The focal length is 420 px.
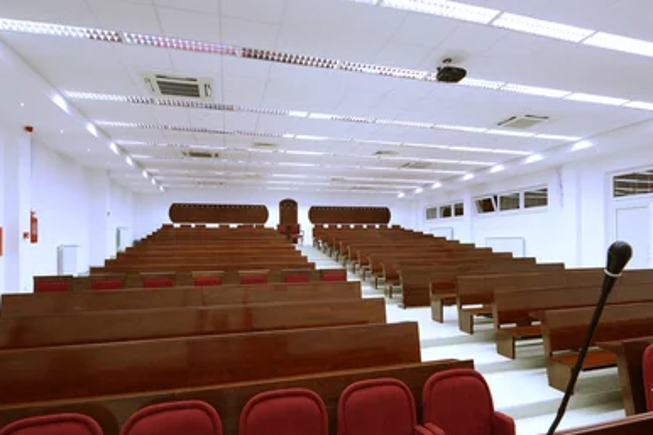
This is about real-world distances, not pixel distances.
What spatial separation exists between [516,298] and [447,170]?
8.05 metres

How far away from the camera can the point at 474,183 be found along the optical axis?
13.0 m

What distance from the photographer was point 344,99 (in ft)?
19.8

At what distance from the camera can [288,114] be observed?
6.83m

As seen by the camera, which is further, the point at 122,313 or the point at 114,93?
the point at 114,93

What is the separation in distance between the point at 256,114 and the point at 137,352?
503cm

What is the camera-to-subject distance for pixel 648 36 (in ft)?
12.9

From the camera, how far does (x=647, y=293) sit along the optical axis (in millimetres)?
4314

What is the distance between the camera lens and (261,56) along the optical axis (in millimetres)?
4712

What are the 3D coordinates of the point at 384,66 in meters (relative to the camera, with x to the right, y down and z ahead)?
(0.70, -1.74, 4.91)

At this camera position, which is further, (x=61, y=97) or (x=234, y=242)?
(x=234, y=242)

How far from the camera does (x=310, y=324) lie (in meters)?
3.30

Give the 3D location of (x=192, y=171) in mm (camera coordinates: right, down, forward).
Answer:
(-3800, -1280, 12356)

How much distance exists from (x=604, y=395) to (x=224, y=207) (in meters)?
16.2

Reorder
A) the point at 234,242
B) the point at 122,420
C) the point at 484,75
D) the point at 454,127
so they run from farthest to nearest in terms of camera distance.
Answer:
the point at 234,242, the point at 454,127, the point at 484,75, the point at 122,420

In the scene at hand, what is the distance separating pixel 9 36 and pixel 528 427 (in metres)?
5.65

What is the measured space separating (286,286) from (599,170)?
25.7ft

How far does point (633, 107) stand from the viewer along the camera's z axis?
6.04 meters

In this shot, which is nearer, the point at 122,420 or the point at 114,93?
the point at 122,420

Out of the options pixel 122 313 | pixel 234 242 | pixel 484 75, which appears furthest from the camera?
pixel 234 242

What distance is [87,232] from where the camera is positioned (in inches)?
410

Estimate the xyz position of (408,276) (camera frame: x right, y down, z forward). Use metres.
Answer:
(1.19, 0.85, 5.82)

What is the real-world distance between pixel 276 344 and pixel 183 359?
0.53 meters
